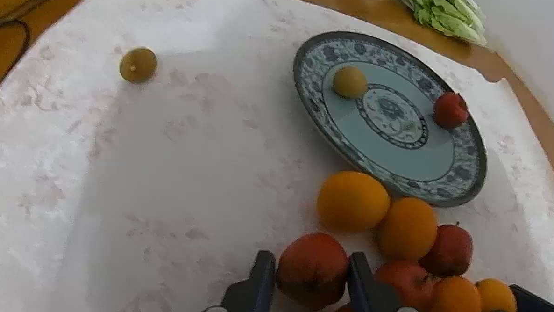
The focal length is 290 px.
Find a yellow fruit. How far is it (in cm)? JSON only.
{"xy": [352, 201], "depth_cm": 13.2}
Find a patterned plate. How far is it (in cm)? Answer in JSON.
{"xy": [386, 131], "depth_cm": 19.9}
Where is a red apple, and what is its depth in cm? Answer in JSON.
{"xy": [449, 258], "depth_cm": 13.9}
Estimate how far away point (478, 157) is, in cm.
21.1
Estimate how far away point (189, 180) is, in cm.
13.7
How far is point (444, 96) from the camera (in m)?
0.21
